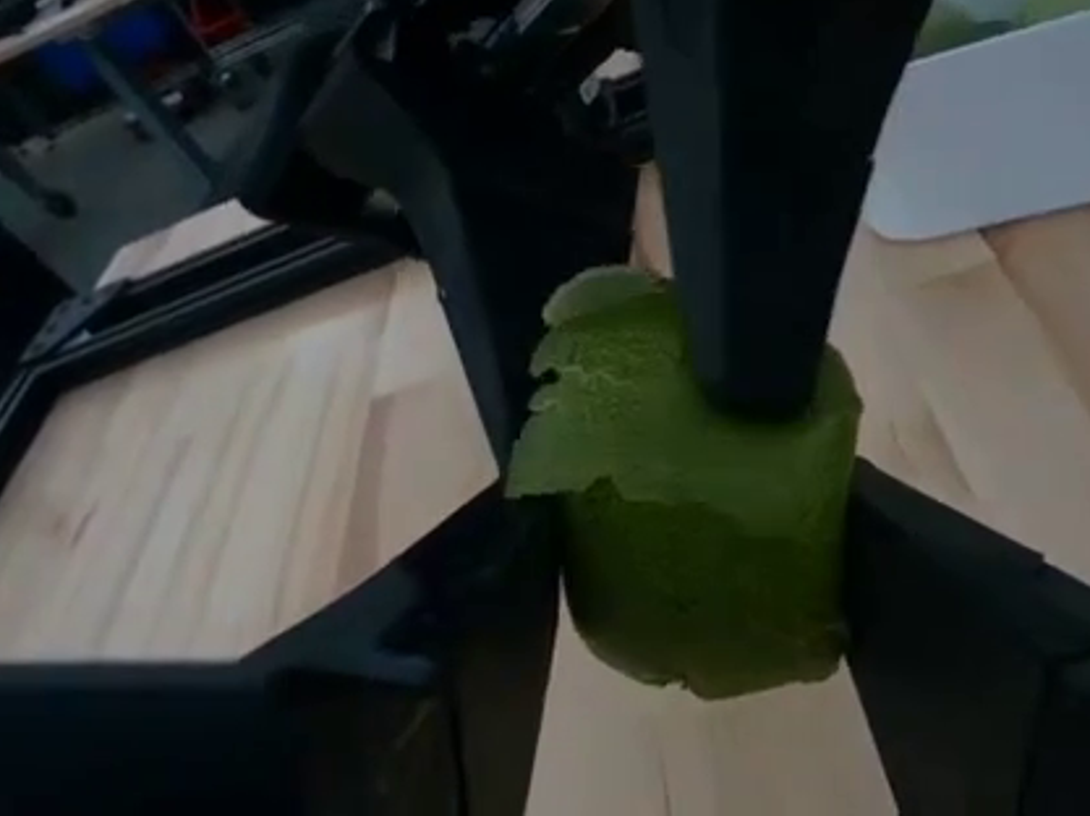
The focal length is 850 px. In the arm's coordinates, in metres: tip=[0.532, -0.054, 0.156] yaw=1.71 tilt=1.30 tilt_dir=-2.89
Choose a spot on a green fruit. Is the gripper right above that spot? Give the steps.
Green fruit: pixel (704, 493)
Where the gripper would land: (708, 500)
Gap right in the picture ≈ 0.003 m
Gap up in the picture ≈ -0.013 m
Picture right, in the arm's axes = (cos(yaw), sin(yaw)) = (cos(1.71), sin(1.71)) = (-0.139, 0.990)
Picture up, in the arm's axes = (-sin(yaw), cos(yaw)) = (-0.990, -0.139)
Move = gap right × picture right + gap up × picture up = 0.003 × (-0.139, 0.990) + (-0.013) × (-0.990, -0.139) = (0.012, 0.005) m
Goal = tip + move = (0.532, -0.054) + (0.012, 0.005) = (0.544, -0.049) m
Distance to move = √(0.012² + 0.005²) = 0.013 m
Lined up (within 0.02 m)? 0.013 < 0.02, so yes
